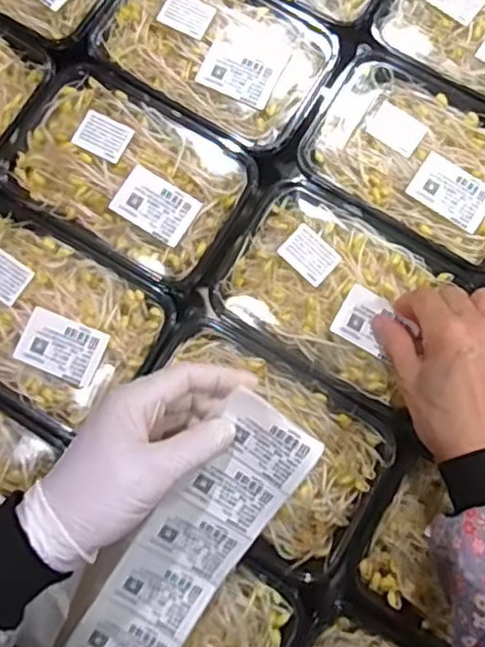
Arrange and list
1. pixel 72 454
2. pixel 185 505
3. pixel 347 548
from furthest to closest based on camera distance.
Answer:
pixel 347 548 → pixel 185 505 → pixel 72 454

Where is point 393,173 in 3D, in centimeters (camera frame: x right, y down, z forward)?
(11.7, -11.6, 48.8)

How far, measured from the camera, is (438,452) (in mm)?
404

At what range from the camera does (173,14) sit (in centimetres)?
50.4

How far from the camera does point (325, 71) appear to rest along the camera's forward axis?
49.9cm

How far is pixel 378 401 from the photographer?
0.479 metres

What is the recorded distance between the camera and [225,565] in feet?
1.434

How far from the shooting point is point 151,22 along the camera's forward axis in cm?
51.1

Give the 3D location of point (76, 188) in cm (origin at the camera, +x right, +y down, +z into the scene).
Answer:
(-12.8, -10.6, 50.8)

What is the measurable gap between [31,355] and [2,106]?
0.199m

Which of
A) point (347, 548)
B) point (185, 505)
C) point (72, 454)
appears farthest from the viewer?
point (347, 548)

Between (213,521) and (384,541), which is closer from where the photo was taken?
(213,521)

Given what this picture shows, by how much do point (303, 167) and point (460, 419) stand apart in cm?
22.3

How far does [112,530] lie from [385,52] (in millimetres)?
396

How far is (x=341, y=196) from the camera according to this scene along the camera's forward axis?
49.4cm

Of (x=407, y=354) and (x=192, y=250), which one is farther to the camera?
(x=192, y=250)

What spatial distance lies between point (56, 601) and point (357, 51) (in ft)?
1.482

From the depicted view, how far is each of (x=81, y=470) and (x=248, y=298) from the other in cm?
19.2

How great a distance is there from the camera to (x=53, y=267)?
50.4cm

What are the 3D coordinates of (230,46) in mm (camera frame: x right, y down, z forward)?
(-11, -223, 500)

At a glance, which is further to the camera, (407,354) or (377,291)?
(377,291)

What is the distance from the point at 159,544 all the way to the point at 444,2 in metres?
0.454

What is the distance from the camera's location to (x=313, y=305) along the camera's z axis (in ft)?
1.599
